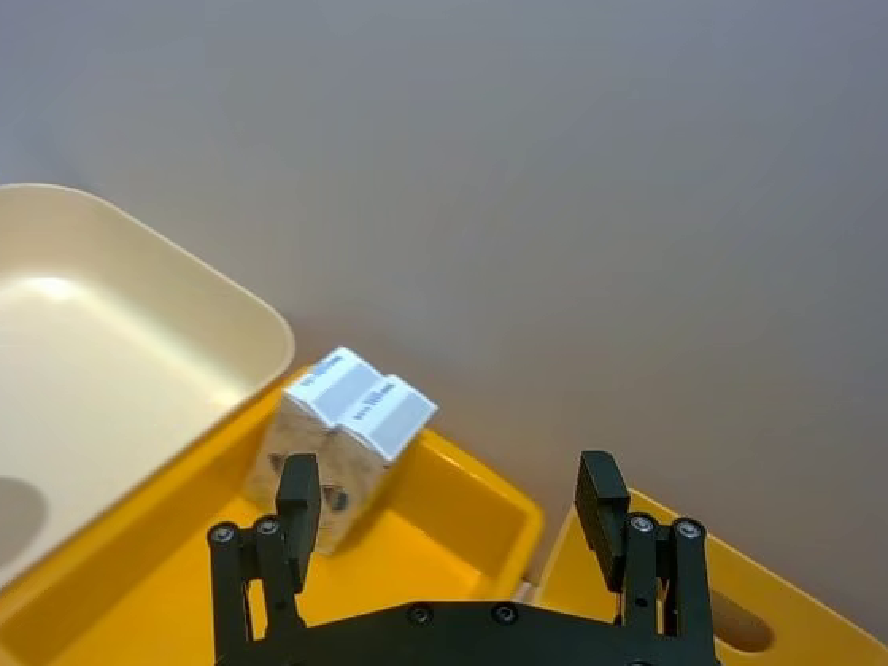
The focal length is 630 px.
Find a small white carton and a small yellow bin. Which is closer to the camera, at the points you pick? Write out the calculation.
Small white carton: at (378, 428), depth ≈ 33.8 cm
Small yellow bin: at (96, 641), depth ≈ 30.4 cm
Comparison: 30.4 < 33.8
Closer to the camera: small yellow bin
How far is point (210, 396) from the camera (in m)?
0.45
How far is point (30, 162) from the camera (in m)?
0.48
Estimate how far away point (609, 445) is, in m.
0.36
